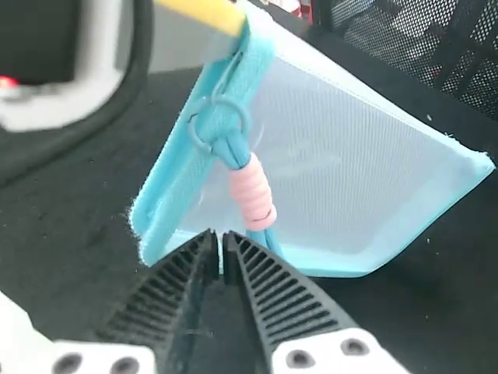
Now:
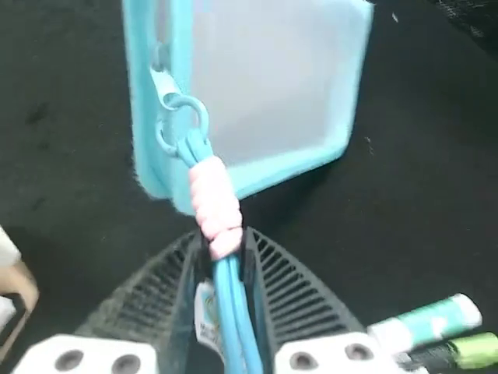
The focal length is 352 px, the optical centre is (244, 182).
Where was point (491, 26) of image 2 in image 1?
out of view
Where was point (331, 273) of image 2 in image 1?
out of view
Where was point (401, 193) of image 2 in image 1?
[490, 317]
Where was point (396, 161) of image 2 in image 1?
[477, 280]
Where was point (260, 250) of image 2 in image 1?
on the gripper
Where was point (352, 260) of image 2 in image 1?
out of view
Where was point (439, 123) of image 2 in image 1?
out of view
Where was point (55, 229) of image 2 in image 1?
hidden
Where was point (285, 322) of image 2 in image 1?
on the gripper
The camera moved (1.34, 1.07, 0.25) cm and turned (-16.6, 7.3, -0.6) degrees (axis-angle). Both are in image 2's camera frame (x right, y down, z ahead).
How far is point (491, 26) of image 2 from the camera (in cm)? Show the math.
In image 1: out of view, so can't triangulate
Estimated depth ≈ 37.8 cm
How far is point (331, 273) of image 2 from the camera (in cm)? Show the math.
In image 1: out of view, so can't triangulate
Estimated depth ≈ 26.5 cm
